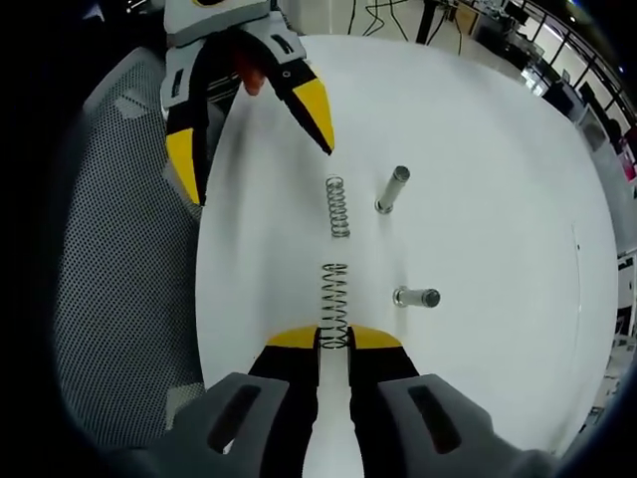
the surface at (417,265) distance from lens - 17.2 centimeters.
line length the surface at (429,181) to the surface at (403,205) - 4.4 centimeters.
front-most of the surface at (403,205), the surface at (486,122) - The surface at (403,205).
the surface at (419,214) camera depth - 18.5 centimeters.
distance from camera to the surface at (306,144) - 21.0 centimeters.
the surface at (245,119) z distance from camera - 22.8 centimeters.
dist the surface at (306,144) to the surface at (417,265) - 16.4 centimeters.
